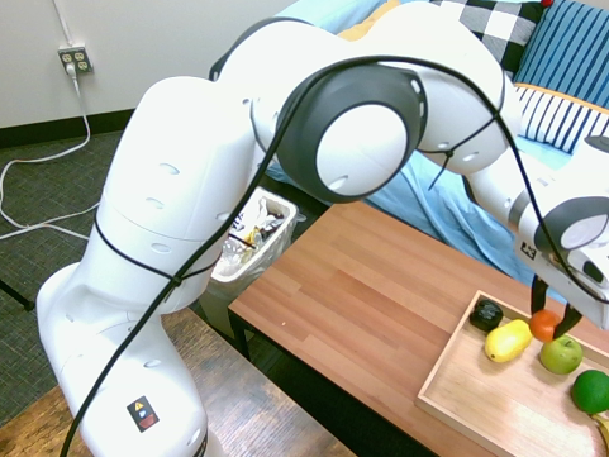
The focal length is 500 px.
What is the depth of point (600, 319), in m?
0.702
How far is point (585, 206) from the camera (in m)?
0.599
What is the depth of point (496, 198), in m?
0.665
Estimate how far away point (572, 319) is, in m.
0.770
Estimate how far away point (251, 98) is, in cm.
40.7
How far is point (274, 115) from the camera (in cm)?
37.3
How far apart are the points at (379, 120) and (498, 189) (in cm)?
37.5
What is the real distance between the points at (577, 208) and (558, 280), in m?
0.206
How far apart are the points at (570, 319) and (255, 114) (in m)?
0.626
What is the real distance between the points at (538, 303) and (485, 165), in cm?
44.3
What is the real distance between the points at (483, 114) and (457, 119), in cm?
2.5
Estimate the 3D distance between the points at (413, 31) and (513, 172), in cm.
32.3
